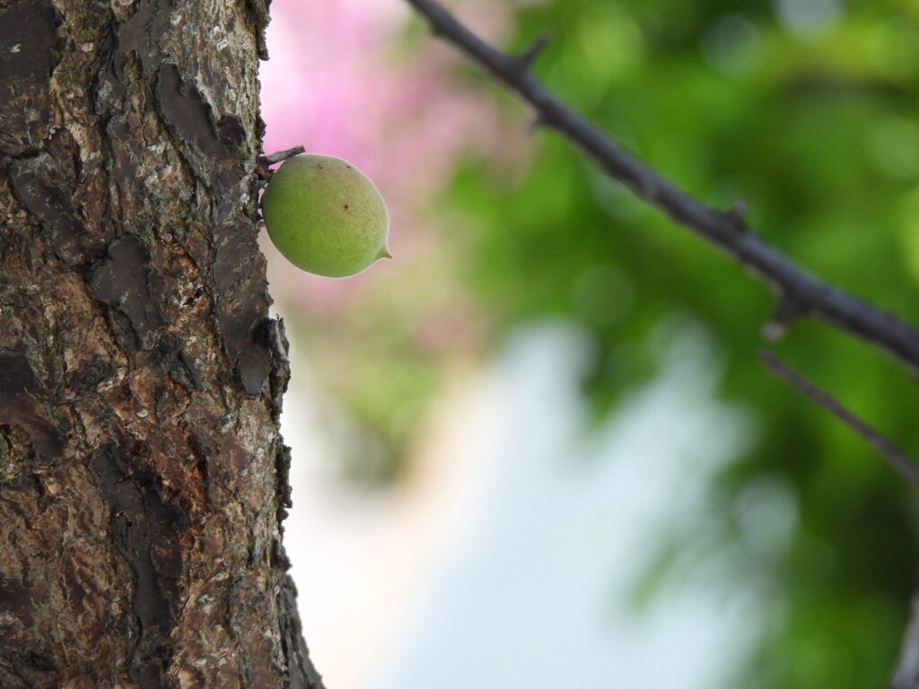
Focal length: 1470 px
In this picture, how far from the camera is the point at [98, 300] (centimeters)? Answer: 25.8 cm
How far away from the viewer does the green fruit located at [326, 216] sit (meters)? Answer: 0.273 m
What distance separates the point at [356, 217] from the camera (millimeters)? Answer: 278 mm
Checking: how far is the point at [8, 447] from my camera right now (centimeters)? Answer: 26.3 cm
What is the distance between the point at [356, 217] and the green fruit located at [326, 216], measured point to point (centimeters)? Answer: 0.7 cm
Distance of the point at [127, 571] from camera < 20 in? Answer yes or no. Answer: yes
